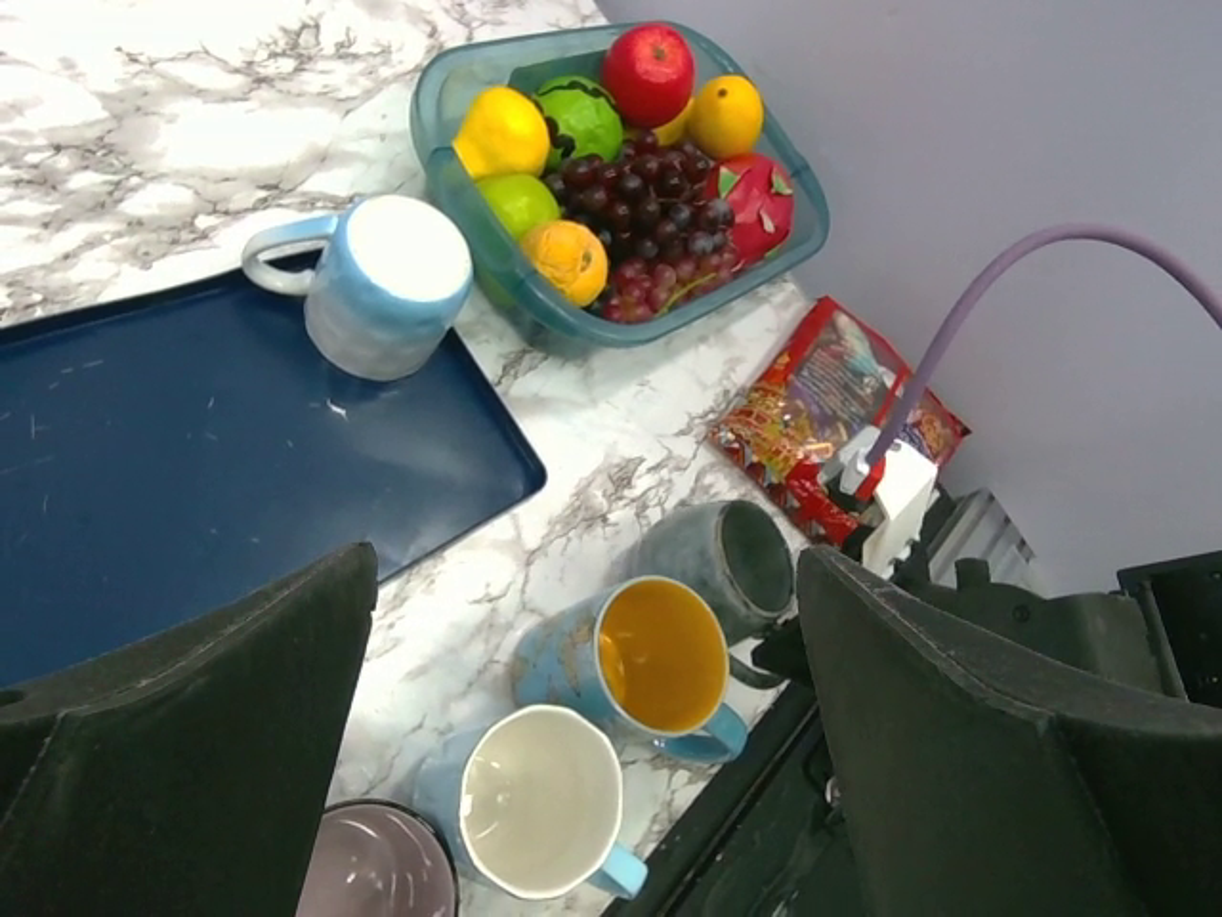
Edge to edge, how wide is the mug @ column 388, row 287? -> About 11.0 cm across.
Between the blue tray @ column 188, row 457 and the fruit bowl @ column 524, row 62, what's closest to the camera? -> Pretty sure it's the blue tray.
